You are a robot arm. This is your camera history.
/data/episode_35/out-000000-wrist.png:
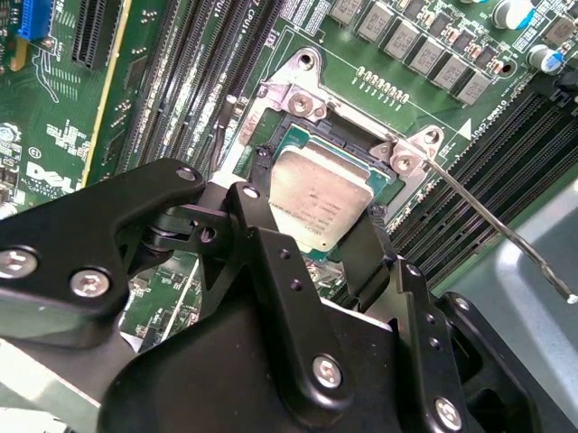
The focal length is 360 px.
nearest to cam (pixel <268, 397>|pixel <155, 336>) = pixel <268, 397>
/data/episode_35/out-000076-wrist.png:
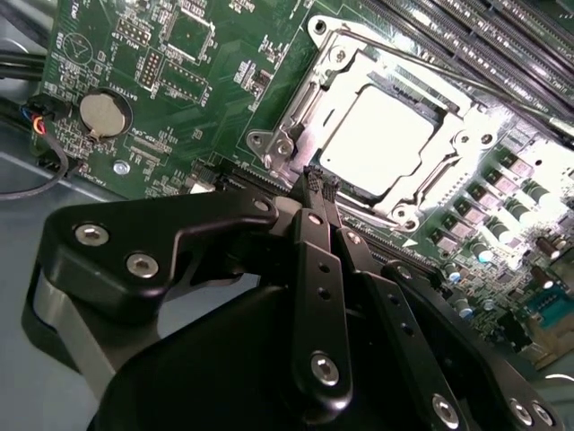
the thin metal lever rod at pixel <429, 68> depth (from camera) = 0.151 m
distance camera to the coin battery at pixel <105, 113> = 0.158 m
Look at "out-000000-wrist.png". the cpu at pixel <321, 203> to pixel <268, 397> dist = 0.093 m
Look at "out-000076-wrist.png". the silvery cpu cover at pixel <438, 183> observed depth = 0.175 m
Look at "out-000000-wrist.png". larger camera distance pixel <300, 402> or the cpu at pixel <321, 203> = the cpu at pixel <321, 203>
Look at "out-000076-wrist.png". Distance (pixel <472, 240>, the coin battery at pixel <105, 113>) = 0.199 m
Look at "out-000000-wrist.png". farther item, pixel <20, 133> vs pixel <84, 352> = pixel <20, 133>
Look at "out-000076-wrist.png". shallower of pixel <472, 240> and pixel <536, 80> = pixel <536, 80>
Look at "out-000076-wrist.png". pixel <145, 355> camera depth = 0.062 m
